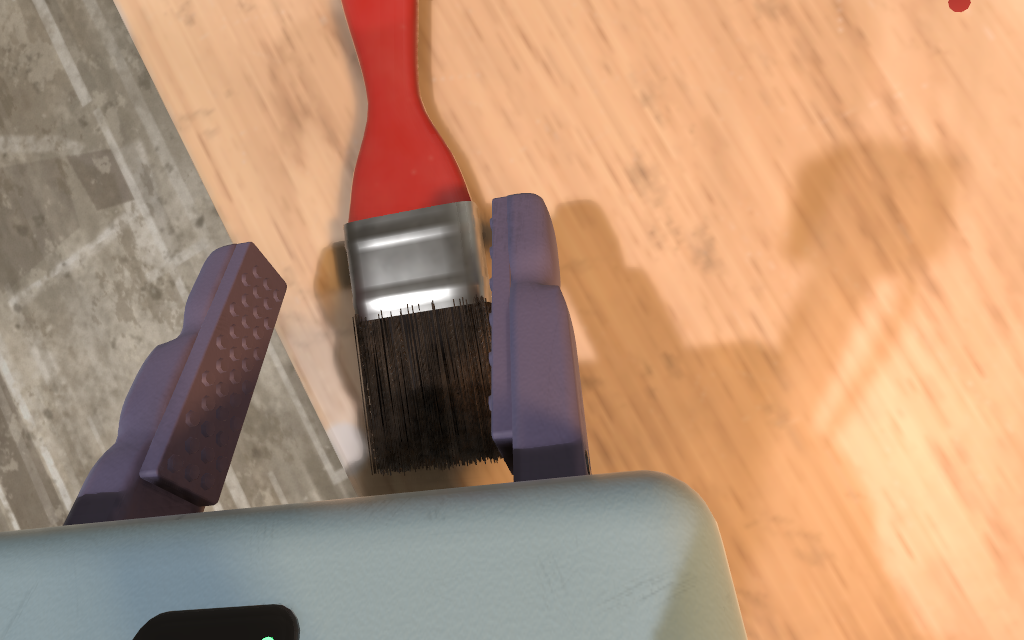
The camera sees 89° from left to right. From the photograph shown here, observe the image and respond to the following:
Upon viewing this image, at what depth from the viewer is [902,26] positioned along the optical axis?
0.128m

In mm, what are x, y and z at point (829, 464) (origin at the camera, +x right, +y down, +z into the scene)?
(77, 35, 128)

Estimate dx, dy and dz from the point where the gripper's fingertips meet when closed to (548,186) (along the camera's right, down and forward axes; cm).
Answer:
(1.3, -1.5, 2.3)

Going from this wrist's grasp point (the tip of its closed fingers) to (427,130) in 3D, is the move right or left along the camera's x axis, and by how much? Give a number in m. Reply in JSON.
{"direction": "left", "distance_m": 0.018}

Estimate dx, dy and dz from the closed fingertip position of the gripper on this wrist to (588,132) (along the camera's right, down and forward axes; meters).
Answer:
(0.024, -0.029, 0.022)

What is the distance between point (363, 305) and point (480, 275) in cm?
3.1

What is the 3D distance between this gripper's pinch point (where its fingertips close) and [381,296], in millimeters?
37

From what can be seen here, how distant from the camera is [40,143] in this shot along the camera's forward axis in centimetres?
120.7

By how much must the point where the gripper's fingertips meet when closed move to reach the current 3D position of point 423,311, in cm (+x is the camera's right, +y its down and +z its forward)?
(-1.9, 1.9, 1.6)

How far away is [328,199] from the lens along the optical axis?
149 millimetres

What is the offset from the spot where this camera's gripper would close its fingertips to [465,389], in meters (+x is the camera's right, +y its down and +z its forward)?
(-0.008, 0.038, 0.015)

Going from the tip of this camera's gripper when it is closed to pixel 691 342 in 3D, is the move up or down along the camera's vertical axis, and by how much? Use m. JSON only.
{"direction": "down", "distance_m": 0.027}

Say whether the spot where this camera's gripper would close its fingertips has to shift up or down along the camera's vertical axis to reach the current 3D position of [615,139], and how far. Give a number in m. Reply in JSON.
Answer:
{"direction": "up", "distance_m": 0.026}

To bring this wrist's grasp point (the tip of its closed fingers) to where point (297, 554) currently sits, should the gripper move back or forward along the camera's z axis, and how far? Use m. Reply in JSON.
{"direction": "back", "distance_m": 0.059}

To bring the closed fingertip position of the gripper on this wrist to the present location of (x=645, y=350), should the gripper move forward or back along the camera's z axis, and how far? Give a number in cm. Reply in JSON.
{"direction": "forward", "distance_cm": 1.8}

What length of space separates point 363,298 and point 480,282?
0.100 ft

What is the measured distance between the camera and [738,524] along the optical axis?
0.430 ft

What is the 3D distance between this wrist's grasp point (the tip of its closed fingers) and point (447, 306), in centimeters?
2.6

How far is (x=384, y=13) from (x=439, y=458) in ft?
0.381

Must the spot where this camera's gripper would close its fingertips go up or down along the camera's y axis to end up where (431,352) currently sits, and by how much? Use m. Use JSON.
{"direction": "down", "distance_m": 0.029}
